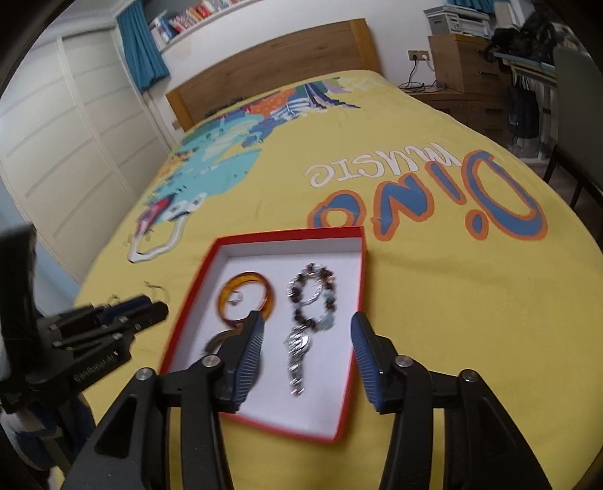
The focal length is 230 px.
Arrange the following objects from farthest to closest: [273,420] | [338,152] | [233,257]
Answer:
[338,152]
[233,257]
[273,420]

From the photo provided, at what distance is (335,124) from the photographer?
24.67 inches

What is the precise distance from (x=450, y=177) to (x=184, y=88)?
1906 millimetres

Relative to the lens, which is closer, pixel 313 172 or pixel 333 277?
pixel 333 277

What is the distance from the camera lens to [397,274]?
22.9 centimetres

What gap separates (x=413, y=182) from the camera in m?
0.309

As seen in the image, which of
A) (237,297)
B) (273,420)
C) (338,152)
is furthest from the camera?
(338,152)

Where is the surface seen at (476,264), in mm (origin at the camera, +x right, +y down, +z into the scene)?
(179, 7, 197)

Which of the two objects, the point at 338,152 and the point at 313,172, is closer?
the point at 313,172

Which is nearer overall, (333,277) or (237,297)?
(333,277)

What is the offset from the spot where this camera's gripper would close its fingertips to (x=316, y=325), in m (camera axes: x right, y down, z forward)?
(0.008, 0.030, 0.093)

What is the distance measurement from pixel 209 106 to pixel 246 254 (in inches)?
66.53

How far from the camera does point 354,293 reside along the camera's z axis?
232mm

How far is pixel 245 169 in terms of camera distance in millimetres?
566

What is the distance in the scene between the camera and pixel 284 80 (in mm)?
1258

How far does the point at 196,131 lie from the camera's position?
1.226 meters

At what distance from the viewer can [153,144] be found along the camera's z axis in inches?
56.95

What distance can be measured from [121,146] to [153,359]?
65.69 inches

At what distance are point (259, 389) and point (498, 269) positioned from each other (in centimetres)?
27.3

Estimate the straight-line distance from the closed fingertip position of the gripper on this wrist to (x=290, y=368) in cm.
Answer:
10.1

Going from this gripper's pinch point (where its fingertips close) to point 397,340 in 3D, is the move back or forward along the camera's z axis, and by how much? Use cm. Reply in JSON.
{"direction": "forward", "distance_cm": 5.7}

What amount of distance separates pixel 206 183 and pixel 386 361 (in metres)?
0.658

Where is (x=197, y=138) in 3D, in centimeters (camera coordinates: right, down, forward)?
(-66.2, -71.9, 116.5)

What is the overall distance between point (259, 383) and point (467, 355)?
0.636 feet

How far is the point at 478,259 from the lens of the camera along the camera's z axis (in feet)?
0.655

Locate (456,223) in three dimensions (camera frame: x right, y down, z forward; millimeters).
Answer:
(180, -41, 235)

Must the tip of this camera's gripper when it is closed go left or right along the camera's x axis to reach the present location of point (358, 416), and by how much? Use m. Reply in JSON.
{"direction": "right", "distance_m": 0.041}
